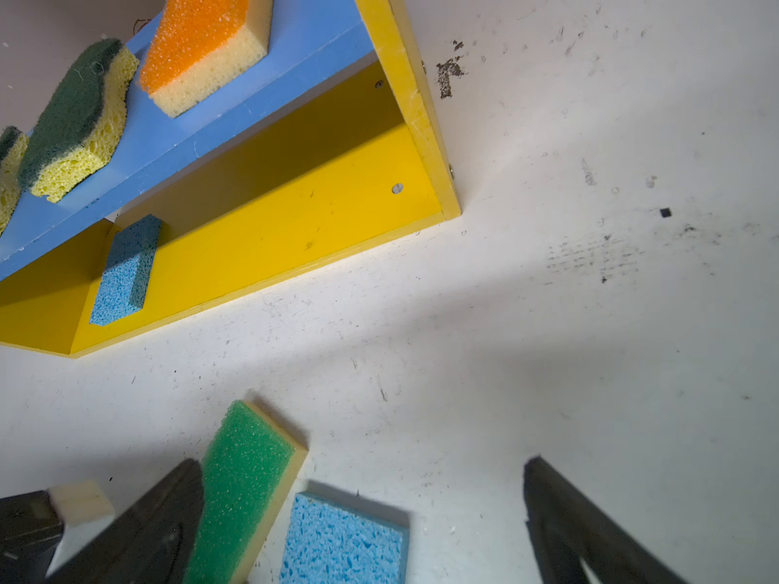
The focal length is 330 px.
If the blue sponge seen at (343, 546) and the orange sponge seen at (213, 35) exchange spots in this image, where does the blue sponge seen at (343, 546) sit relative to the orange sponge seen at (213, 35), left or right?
Left

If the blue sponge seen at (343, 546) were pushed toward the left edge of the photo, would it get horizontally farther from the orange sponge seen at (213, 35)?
No

